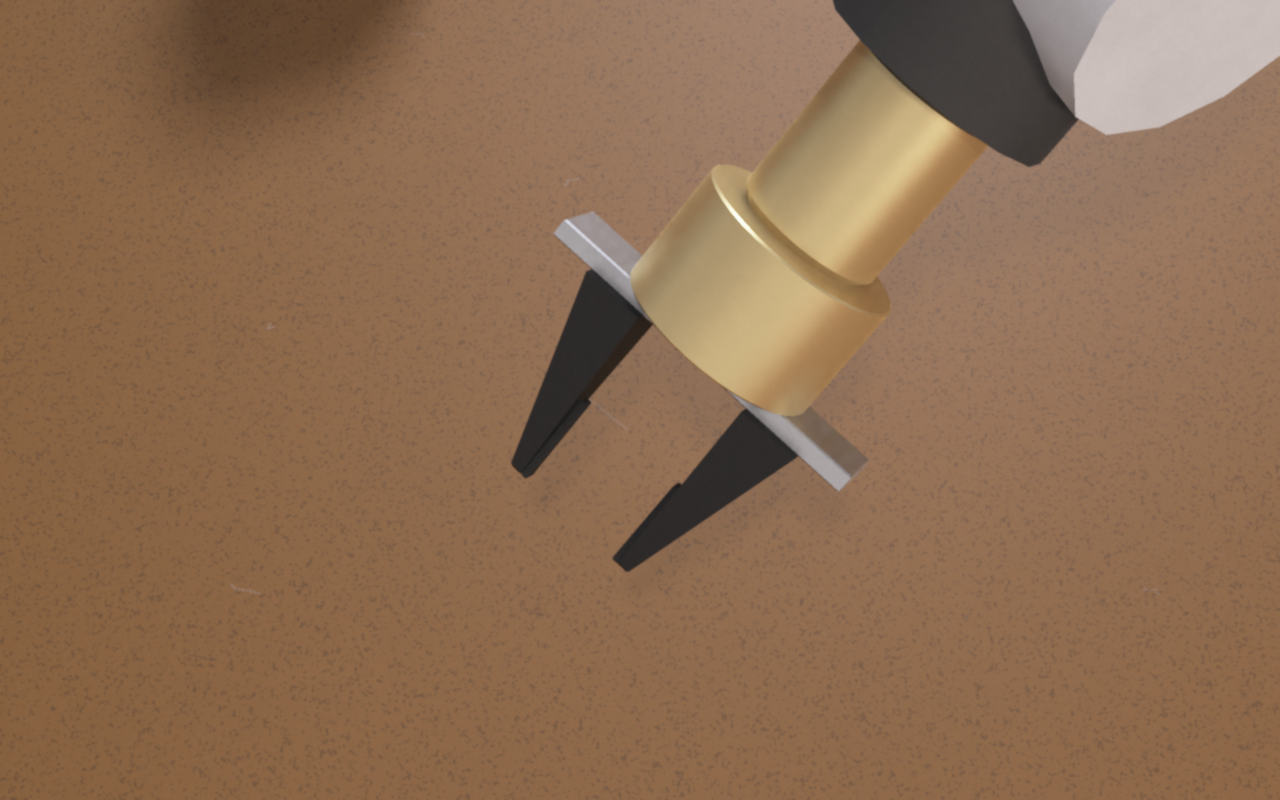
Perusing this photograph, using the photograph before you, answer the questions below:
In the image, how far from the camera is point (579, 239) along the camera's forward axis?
0.60m

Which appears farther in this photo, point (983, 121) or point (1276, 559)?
point (1276, 559)

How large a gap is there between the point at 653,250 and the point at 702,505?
7.3cm

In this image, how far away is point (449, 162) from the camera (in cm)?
88.7

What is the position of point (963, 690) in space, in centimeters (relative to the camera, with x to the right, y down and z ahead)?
(11.6, 10.4, 77.4)

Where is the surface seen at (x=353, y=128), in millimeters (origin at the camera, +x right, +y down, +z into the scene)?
(-119, -113, 896)

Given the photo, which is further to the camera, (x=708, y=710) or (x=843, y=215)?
(x=708, y=710)

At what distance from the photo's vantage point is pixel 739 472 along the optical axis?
593mm

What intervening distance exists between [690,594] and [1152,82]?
1.039 feet

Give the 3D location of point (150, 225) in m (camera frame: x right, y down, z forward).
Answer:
(-0.198, -0.071, 0.874)

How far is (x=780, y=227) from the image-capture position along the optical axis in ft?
1.86

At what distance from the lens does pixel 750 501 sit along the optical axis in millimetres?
811

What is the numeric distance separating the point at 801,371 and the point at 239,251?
1.182 feet

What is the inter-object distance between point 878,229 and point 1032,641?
267mm

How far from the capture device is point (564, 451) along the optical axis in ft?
2.70

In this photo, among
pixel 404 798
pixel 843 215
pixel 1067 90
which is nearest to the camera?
pixel 1067 90

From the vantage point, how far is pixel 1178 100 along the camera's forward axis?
55.3 centimetres

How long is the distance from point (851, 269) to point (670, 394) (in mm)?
269

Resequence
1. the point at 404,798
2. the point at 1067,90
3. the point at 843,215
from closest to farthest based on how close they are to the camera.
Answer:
the point at 1067,90
the point at 843,215
the point at 404,798

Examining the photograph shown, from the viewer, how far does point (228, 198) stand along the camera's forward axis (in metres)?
0.88

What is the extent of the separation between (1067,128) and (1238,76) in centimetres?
4.6

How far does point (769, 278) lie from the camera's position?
1.840ft
